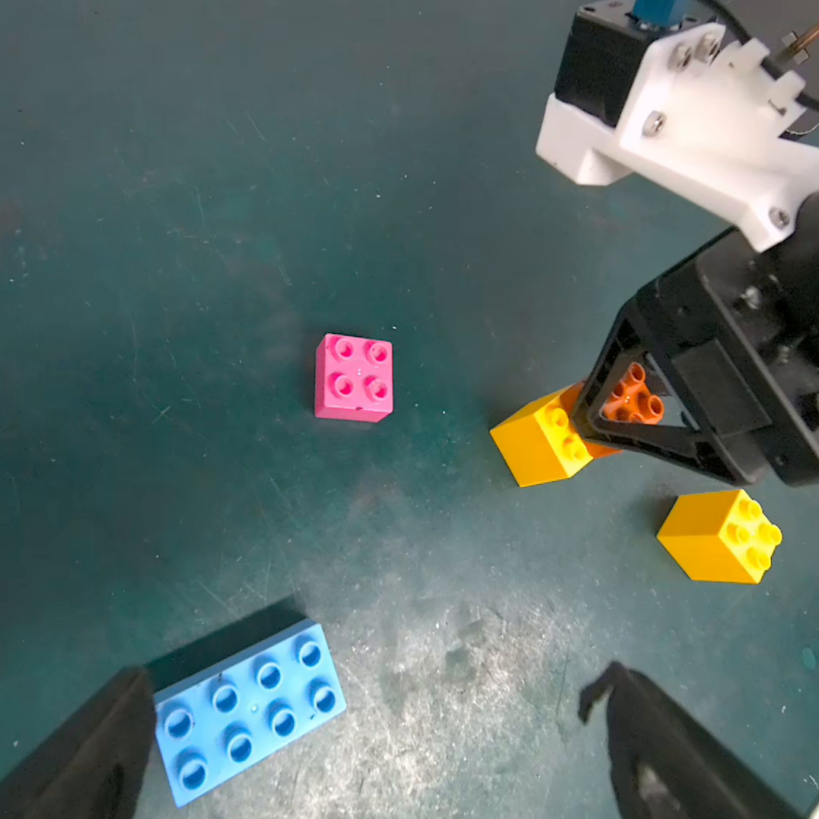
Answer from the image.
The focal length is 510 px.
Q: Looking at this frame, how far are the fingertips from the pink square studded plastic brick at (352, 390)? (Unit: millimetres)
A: 136 millimetres.
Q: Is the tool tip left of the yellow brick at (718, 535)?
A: Yes
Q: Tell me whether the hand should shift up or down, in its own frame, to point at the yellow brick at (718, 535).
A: It's down in the gripper's frame.
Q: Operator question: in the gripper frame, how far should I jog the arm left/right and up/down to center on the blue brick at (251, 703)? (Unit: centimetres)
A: It's 4.5 centimetres to the left and 7.8 centimetres down.
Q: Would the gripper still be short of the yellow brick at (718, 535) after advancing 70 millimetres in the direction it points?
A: Yes
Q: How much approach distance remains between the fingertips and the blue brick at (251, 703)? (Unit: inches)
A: 2.2 inches more.
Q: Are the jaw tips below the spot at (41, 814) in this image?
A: No.
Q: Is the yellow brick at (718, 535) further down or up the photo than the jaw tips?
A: The yellow brick at (718, 535) is further up in the photo.
